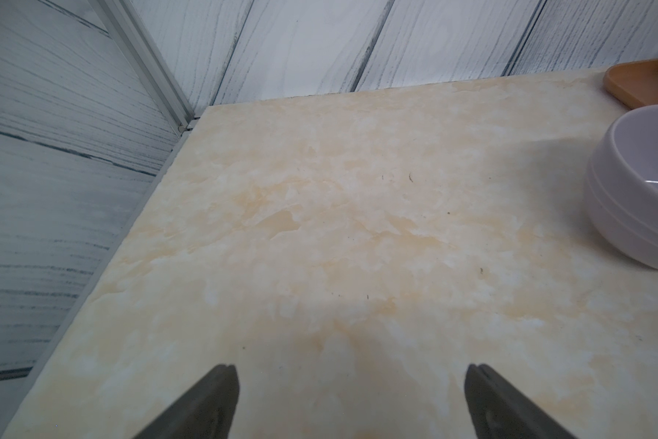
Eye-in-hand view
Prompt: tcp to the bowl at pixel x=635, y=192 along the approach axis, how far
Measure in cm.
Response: 7.0 centimetres

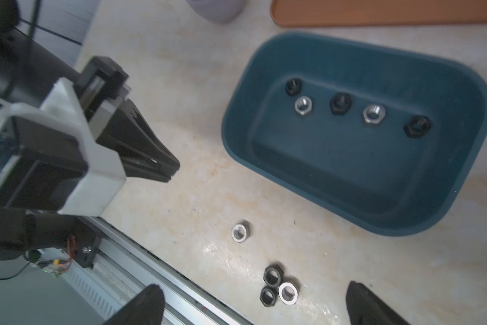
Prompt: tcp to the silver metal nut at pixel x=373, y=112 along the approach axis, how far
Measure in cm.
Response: 19.1 centimetres

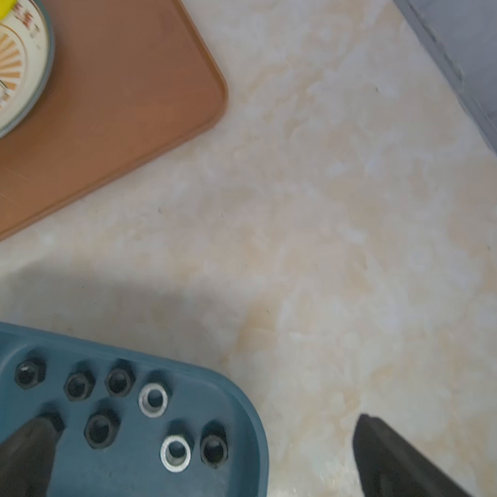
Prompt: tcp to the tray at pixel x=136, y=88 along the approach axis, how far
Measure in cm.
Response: 29.1 centimetres

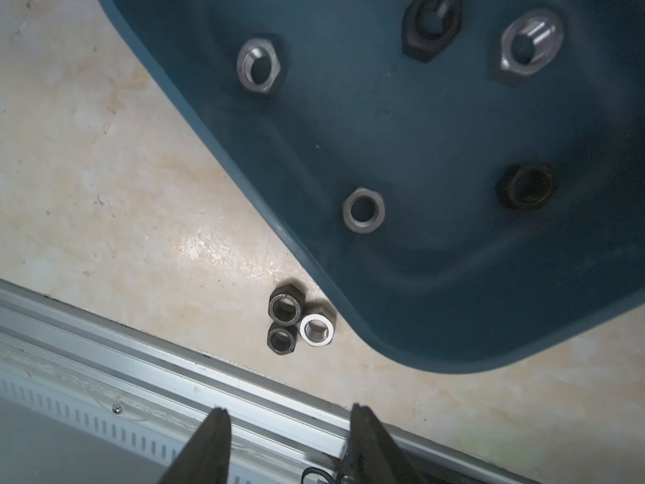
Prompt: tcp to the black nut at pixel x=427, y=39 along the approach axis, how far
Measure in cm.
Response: 9.6 centimetres

